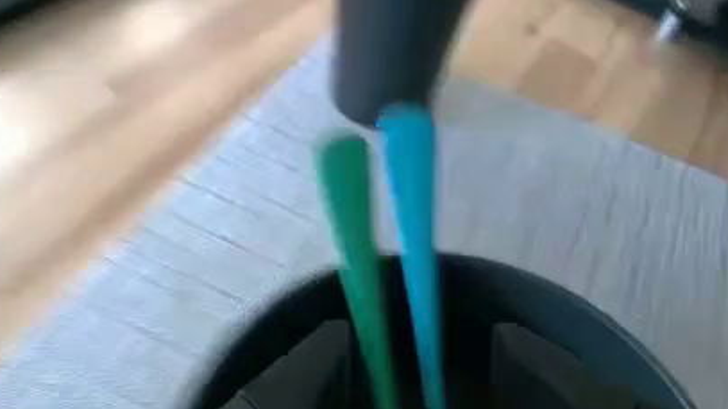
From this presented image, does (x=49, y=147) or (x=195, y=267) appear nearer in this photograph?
(x=195, y=267)

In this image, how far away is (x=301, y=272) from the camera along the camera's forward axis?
0.852 ft

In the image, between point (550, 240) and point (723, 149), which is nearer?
point (550, 240)

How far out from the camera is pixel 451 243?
11.08 inches

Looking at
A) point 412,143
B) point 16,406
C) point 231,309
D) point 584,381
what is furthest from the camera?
point 231,309

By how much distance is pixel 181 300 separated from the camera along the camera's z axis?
24.3cm

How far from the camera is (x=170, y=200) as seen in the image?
0.902 ft

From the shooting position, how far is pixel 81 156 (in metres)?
0.285

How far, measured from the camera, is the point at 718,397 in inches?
9.76

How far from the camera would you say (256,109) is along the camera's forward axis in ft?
1.058

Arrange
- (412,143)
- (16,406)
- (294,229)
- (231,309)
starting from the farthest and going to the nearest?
1. (294,229)
2. (231,309)
3. (16,406)
4. (412,143)

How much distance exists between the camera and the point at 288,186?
0.291m

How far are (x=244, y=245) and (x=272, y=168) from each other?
0.050 metres

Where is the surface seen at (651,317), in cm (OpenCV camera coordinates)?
(13.9, 5.4, 27.1)

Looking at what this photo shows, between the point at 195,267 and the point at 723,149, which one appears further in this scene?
the point at 723,149

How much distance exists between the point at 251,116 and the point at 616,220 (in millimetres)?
204

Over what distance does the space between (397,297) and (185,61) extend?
21.7cm

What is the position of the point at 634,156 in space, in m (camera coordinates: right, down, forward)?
(0.162, -0.029, 0.345)

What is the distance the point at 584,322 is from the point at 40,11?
342mm

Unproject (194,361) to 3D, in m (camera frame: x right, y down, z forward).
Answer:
(-0.067, 0.062, 0.226)

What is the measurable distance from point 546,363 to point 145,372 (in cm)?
18.1

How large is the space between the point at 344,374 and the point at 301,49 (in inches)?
11.83

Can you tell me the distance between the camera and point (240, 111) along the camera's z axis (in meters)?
0.320
